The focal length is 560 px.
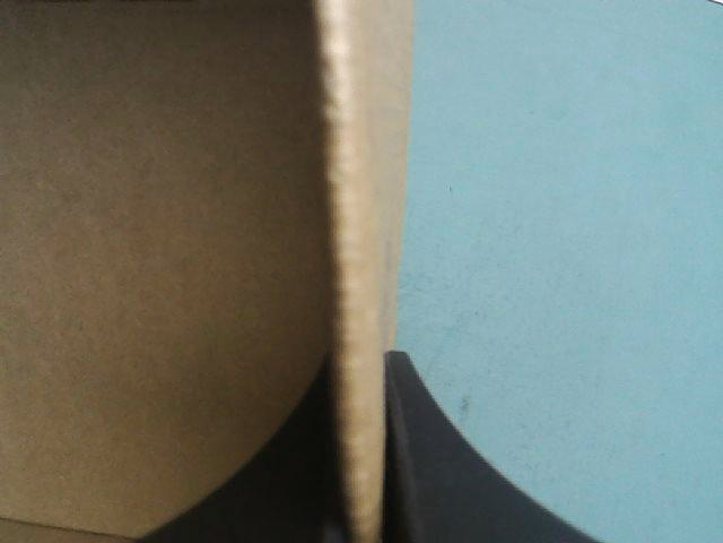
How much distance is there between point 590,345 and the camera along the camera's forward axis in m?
0.38

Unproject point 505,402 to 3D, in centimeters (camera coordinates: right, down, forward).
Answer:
(9.5, 10.2, 36.5)

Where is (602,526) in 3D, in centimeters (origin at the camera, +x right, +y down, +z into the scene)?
(15.2, 17.6, 35.2)

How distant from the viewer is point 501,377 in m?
0.37

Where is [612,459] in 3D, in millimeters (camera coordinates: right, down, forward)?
(162, 138, 362)

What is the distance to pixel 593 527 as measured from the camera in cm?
35.2

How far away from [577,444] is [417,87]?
0.877ft

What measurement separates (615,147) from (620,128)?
0.02m

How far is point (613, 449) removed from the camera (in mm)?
363

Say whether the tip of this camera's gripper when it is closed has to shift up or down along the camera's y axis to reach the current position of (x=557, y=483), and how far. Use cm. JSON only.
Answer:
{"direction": "down", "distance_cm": 11.8}

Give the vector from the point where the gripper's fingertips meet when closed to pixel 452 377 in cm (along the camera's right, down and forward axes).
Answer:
(5.9, 5.4, 24.4)

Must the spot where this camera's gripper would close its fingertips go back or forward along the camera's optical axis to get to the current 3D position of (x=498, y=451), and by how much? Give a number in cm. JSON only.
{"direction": "forward", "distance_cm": 23.5}

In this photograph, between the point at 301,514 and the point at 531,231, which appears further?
the point at 531,231

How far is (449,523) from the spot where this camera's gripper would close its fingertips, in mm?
60

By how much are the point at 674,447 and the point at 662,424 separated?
0.051 ft

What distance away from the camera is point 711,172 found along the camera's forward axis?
1.357 feet

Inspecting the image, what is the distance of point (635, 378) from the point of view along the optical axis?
1.231 feet

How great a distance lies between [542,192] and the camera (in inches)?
15.74

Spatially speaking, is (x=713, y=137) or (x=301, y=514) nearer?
(x=301, y=514)

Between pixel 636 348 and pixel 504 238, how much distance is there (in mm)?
114

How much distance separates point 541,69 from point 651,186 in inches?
4.60

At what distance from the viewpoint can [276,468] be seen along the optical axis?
0.247 feet

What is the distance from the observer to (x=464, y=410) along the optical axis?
36.2cm

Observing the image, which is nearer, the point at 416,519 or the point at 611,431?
the point at 416,519

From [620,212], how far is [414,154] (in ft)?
0.50
